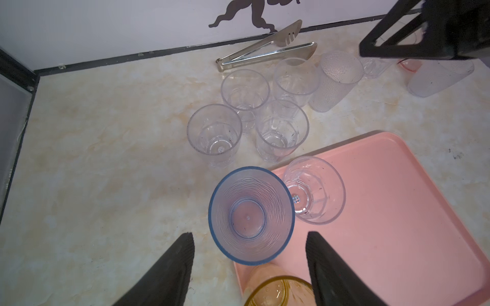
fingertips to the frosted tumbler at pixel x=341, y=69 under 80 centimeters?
yes
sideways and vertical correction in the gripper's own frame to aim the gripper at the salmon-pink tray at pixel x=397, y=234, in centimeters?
right: 25.3 centimeters, down: 16.6 centimeters
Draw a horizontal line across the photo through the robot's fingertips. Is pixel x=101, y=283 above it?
no
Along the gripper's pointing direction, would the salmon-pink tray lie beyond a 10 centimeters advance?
yes
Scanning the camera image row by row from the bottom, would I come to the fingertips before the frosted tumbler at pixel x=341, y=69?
yes
